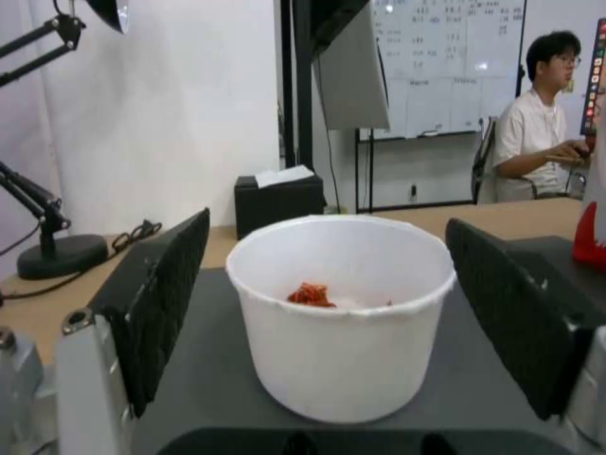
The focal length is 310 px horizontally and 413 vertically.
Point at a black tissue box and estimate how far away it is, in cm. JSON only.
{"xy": [272, 204], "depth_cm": 66.6}
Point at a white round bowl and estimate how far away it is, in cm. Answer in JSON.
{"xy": [346, 364], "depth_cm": 23.4}
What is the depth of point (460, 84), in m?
2.863
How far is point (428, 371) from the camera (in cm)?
32.1
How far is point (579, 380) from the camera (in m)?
0.073
